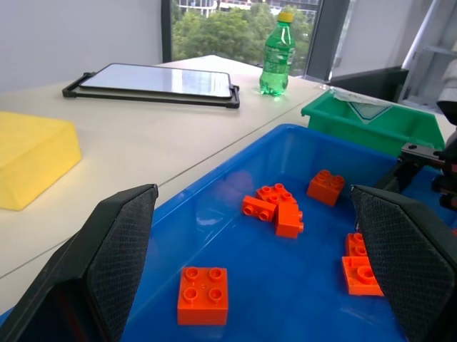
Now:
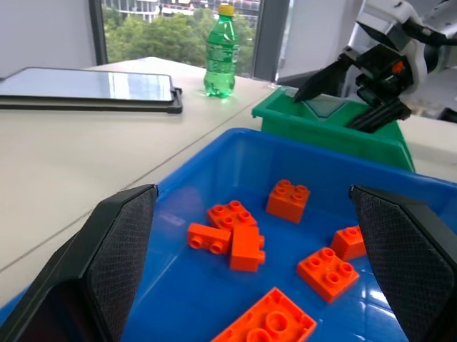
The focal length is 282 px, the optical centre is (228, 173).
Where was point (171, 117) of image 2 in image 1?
[230, 111]
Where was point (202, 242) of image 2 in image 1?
[253, 210]
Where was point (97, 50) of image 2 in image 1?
[164, 45]
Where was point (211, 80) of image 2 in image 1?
[265, 80]
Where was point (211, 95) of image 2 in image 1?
[264, 93]
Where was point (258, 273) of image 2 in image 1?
[297, 239]
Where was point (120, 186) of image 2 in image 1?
[189, 164]
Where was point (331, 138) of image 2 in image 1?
[370, 138]
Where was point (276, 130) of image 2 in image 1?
[322, 127]
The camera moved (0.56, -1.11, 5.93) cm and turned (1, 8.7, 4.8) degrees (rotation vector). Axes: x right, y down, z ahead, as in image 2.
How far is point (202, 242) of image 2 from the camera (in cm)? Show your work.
In image 1: (253, 210)
Lens distortion: small
Without the rotation = (253, 210) rotated by (-1, -8.7, -4.8) degrees = (213, 214)
Parallax in y = 214 - 242 = -28 px
Pixels from centre = 214 - 173 = 41 px
Depth = (focal length × move down - pixels from centre × move ahead) / parallax = (282 × (-1.11) - 41 × 5.93) / (-28) = (-313.02 - 243.13) / (-28) = -556.15 / (-28) = 19.9 cm
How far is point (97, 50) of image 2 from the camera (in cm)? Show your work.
In image 1: (164, 45)
Lens distortion: small
Without the rotation = (164, 45) rotated by (-1, -8.7, -4.8) degrees = (107, 52)
Parallax in x = 107 - 97 = 10 px
Pixels from centre = 107 - 228 = -121 px
Depth = (focal length × move right - pixels from centre × move ahead) / parallax = (282 × 0.56 - (-121) × 5.93) / 10 = (157.92 - (-717.53)) / 10 = 875.45 / 10 = 87.5 cm
